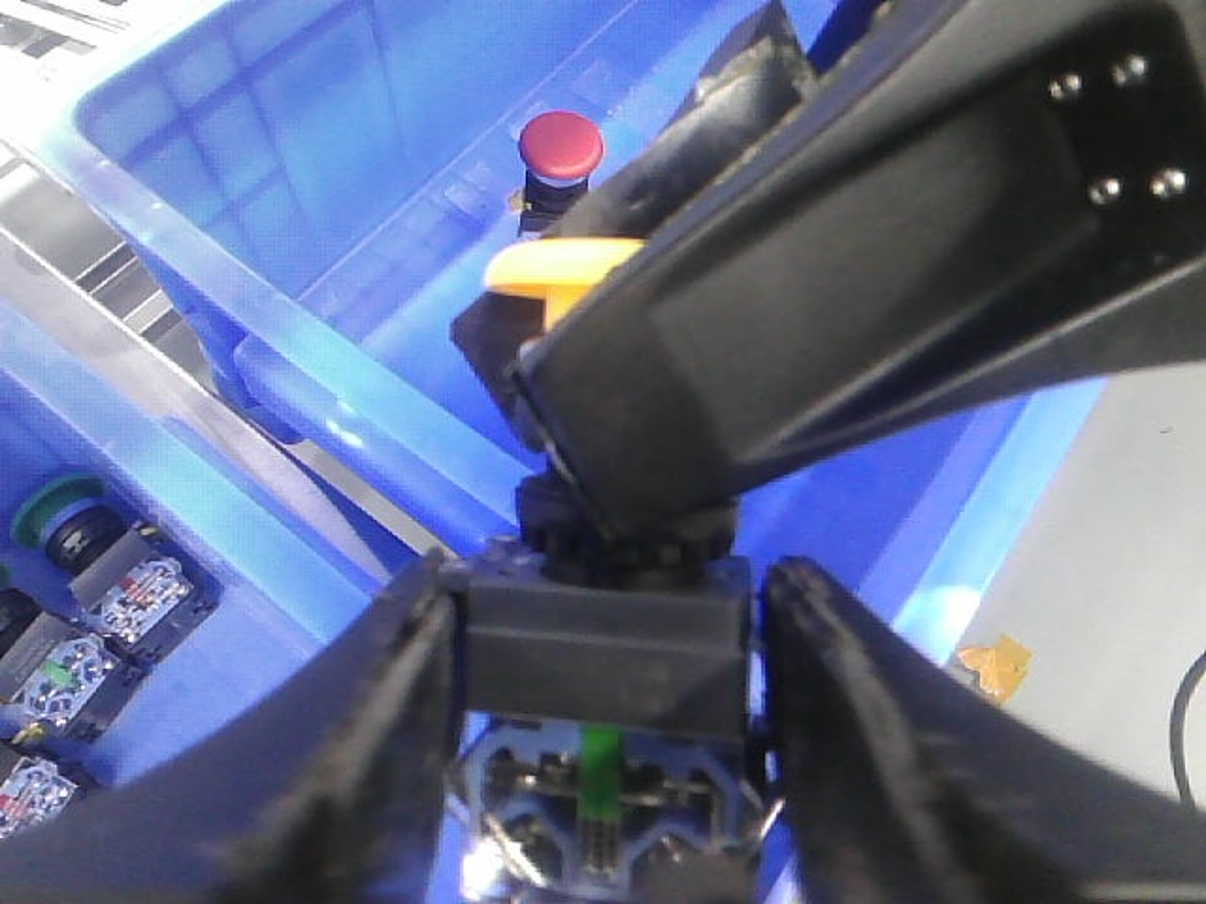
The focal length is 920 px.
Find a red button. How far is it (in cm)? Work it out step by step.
Position in the image: (558, 142)
Edges: (521, 145), (602, 145)
Size in the image = 602 - 521 = 81 px
Real size ≈ 3.6 cm
Distance from the camera = focal length · real size / size in the image = 920 · 3.6 / 81 = 40.9 cm
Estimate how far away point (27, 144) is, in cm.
29.3
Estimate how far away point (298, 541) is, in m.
0.234
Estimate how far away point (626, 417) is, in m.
0.093
